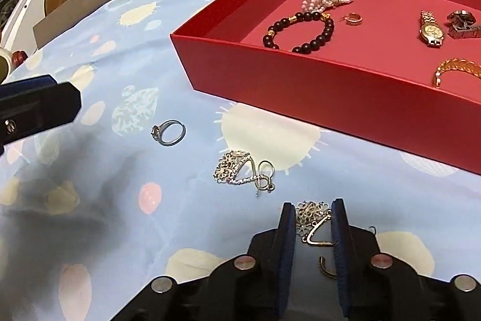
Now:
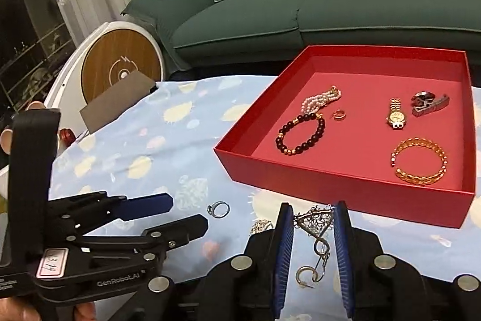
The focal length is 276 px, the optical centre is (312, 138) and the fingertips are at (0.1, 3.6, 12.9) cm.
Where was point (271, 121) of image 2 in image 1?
[258, 17]
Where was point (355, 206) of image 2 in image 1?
[390, 138]
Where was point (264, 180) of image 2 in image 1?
[245, 88]
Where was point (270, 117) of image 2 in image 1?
[257, 12]
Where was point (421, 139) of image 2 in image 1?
[469, 63]
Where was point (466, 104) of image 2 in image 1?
out of view
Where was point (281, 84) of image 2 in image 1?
out of view
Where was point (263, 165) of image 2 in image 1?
[249, 57]
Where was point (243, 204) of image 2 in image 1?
[207, 124]
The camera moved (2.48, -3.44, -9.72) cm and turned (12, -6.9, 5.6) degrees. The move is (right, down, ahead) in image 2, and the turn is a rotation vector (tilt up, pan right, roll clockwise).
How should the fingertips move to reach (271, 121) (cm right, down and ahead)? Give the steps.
In image 1: (258, 17)
Lens distortion: too large to triangulate
Depth ≈ 34.9 cm
Right of the camera = (x - centre x) · depth / focal length = (271 - 312) · 34.9 / 276 = -5.2 cm
Down from the camera = (y - centre y) · depth / focal length = (121 - 138) · 34.9 / 276 = -2.1 cm
Offset = (right, down, depth) - fingertips = (-5.2, -2.1, 34.9) - (0.1, 3.6, 12.9) = (-5.3, -5.7, 22.0) cm
Between the fingers? no
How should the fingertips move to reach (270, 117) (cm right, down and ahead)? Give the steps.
In image 1: (257, 12)
Lens distortion: too large to triangulate
Depth ≈ 34.8 cm
Right of the camera = (x - centre x) · depth / focal length = (270 - 312) · 34.8 / 276 = -5.3 cm
Down from the camera = (y - centre y) · depth / focal length = (117 - 138) · 34.8 / 276 = -2.6 cm
Offset = (right, down, depth) - fingertips = (-5.3, -2.6, 34.8) - (0.1, 3.6, 12.9) = (-5.4, -6.2, 21.9) cm
Between the fingers? no
